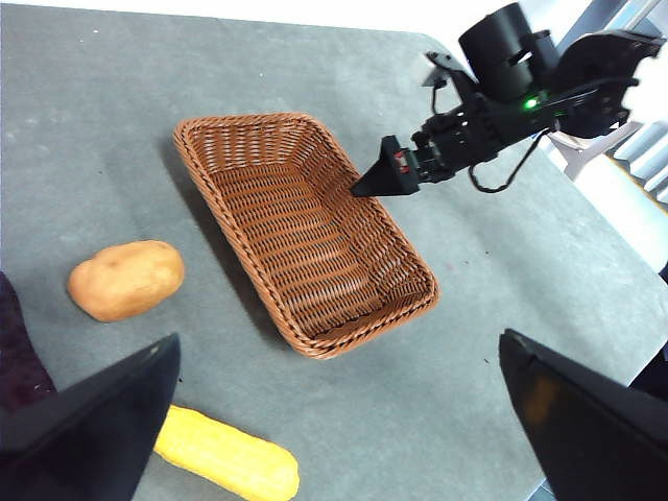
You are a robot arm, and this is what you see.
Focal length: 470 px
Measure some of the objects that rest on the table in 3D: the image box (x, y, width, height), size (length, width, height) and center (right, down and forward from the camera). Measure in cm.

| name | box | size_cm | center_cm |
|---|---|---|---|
| brown wicker basket | [174, 113, 264, 246] | [29.5, 19.2, 6.6] | [-3.8, -2.2, 52.4] |

